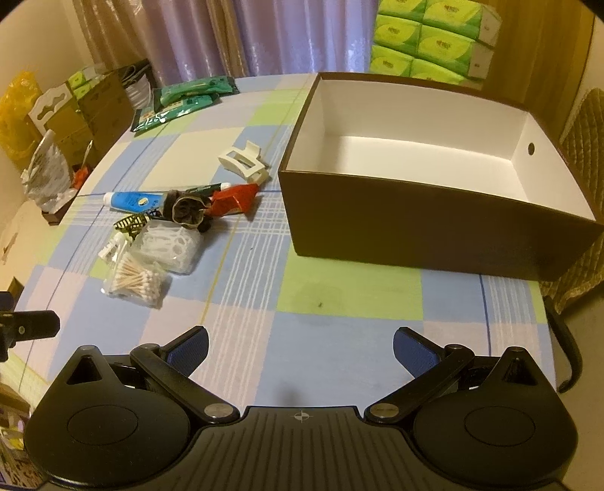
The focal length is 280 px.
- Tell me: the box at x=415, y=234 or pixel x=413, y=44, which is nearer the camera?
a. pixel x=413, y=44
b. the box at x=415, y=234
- b
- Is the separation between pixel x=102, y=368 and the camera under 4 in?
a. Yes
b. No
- a
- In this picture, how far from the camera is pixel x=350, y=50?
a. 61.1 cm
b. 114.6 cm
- b
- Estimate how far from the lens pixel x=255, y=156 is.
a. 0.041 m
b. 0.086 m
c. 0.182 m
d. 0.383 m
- d
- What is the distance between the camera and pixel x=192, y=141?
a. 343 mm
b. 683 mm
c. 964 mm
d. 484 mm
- d
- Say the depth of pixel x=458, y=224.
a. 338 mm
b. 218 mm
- b
